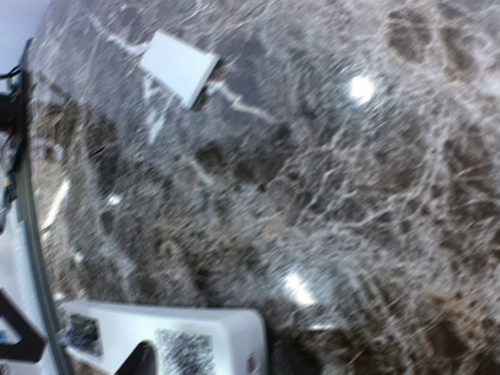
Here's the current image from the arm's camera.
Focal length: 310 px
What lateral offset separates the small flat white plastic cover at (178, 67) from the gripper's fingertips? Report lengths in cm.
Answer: Left by 1.8 cm.
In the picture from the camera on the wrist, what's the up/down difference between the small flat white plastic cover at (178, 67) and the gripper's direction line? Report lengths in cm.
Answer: Up by 8.4 cm.
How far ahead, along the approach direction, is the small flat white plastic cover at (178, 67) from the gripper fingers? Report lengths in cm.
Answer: Around 9.2 cm.
